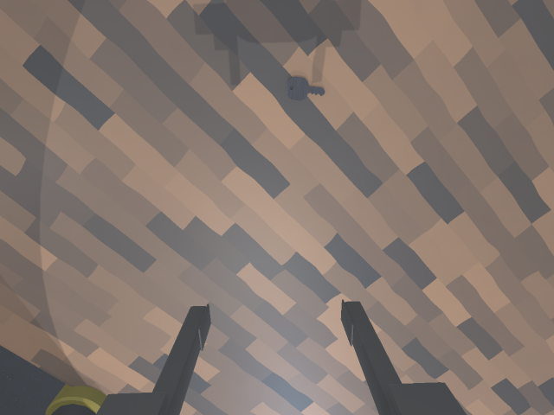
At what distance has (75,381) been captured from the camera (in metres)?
0.407

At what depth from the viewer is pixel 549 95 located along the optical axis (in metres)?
0.319

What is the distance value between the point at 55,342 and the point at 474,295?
2.012 feet

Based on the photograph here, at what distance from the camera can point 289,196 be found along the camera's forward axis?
0.340 metres

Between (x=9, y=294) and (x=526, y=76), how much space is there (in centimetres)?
70.5

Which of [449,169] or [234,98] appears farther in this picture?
[449,169]

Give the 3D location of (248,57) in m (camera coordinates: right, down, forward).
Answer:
(-0.032, -0.164, 0.293)

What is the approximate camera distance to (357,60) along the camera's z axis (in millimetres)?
299

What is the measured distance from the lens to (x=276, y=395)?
1.423ft

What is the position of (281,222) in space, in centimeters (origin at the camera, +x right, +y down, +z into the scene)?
(0.6, 2.0, 34.9)

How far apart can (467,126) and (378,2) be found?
176 mm

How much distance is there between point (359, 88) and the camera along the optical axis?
0.307 m

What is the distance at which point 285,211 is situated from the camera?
34.5 centimetres

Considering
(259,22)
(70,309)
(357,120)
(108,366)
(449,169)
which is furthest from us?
(108,366)

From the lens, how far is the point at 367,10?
28.5cm

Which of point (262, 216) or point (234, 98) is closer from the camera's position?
point (234, 98)

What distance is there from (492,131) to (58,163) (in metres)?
0.522

